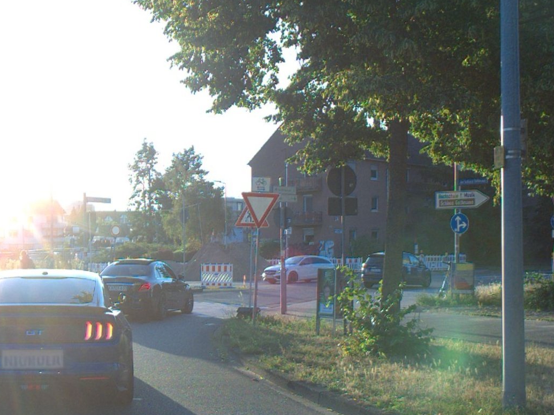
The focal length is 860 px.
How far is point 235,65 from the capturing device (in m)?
13.9

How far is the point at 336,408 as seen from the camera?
8911 millimetres

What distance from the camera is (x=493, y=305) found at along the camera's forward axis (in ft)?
80.6

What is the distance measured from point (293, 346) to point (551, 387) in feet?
17.3

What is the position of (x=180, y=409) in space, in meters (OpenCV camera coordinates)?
(-0.99, 1.98, 8.77)

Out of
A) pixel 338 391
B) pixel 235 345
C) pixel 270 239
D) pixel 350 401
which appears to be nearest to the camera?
pixel 350 401

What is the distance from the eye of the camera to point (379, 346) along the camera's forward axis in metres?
12.8

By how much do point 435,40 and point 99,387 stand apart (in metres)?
5.57

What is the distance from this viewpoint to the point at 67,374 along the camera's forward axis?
7.74 meters

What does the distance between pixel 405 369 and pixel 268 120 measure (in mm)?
7049

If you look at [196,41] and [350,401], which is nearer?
[350,401]

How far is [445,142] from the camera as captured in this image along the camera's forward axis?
16385 millimetres

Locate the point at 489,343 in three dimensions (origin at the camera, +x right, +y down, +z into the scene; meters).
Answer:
(3.36, 2.06, 14.01)

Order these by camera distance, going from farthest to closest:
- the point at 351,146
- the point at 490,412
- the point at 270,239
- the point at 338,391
the point at 270,239, the point at 351,146, the point at 338,391, the point at 490,412

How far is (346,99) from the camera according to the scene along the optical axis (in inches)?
393

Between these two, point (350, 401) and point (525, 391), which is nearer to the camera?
point (525, 391)

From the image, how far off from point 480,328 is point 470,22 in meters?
9.08

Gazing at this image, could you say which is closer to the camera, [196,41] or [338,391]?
[338,391]

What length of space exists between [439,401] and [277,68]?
8354mm

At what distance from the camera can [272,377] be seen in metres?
10.9

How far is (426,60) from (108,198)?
21771mm

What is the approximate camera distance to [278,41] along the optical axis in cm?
1547

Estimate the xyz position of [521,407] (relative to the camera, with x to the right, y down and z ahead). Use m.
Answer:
(2.23, 1.76, 8.10)
